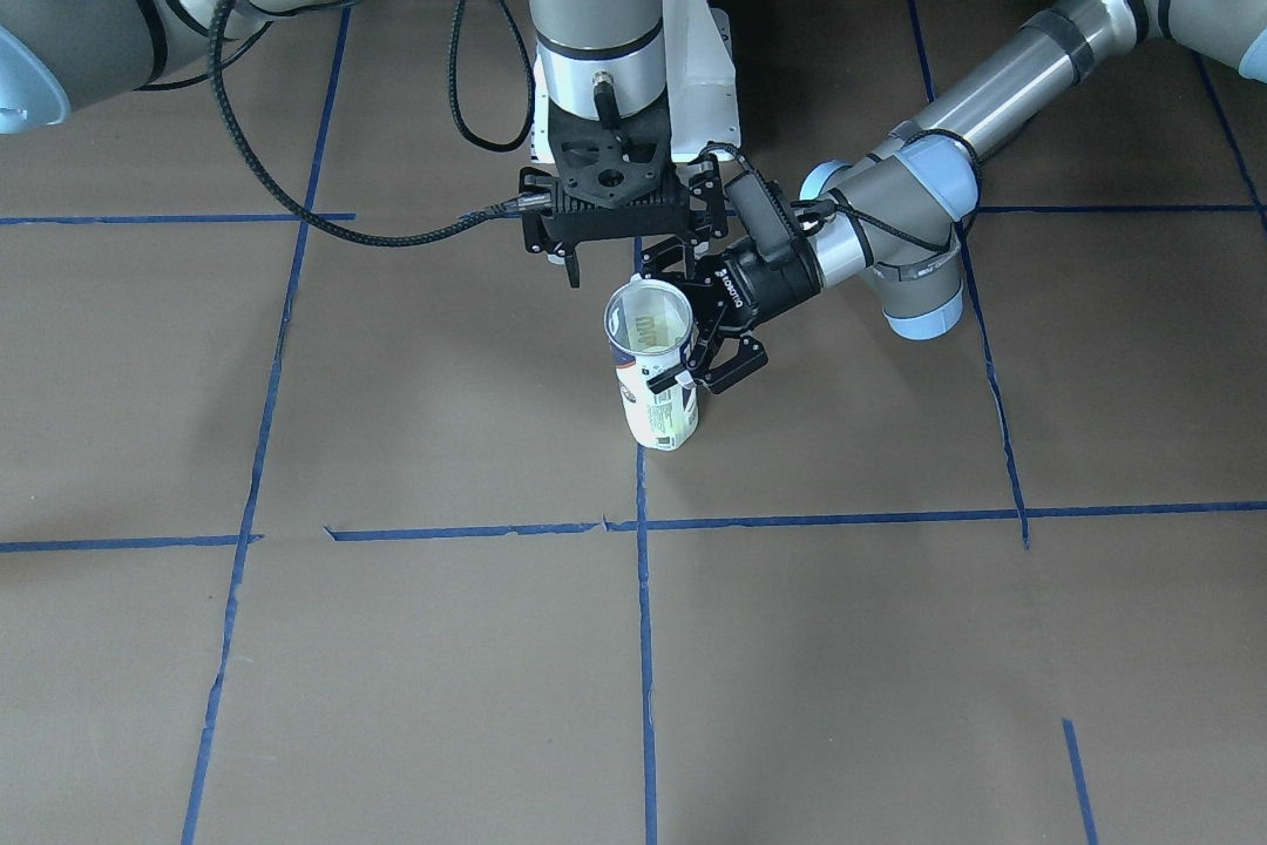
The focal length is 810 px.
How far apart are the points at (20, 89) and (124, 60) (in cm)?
8.6
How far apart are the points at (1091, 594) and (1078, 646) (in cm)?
5.5
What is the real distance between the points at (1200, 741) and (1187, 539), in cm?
20.2
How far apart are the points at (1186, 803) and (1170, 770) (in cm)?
3.0
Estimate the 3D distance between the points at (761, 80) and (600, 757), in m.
0.868
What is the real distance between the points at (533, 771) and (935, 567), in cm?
43.8
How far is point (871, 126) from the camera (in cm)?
107.2
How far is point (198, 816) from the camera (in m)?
0.708
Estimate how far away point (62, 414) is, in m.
0.851
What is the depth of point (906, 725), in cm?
76.4
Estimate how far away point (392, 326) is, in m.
0.918
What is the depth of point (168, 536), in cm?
81.0
